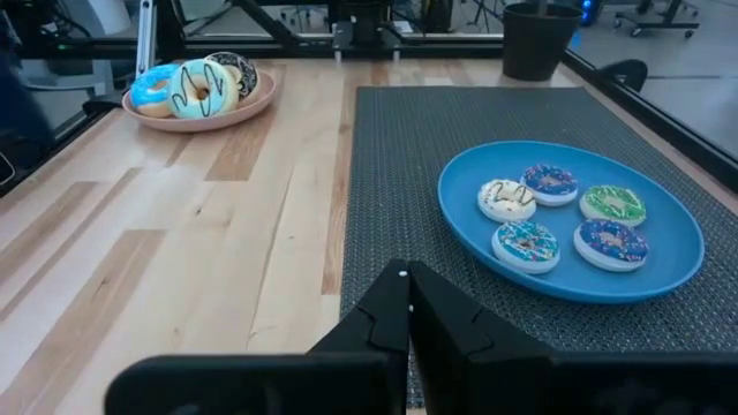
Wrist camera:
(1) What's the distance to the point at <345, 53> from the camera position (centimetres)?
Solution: 67.7 centimetres
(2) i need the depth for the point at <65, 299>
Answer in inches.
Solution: 10.4 inches
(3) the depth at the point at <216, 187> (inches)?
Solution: 14.7 inches
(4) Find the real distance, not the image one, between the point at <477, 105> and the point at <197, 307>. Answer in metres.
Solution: 0.438 metres
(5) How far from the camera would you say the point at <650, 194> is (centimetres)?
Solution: 32.4 centimetres
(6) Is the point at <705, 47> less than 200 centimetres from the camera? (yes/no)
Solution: No
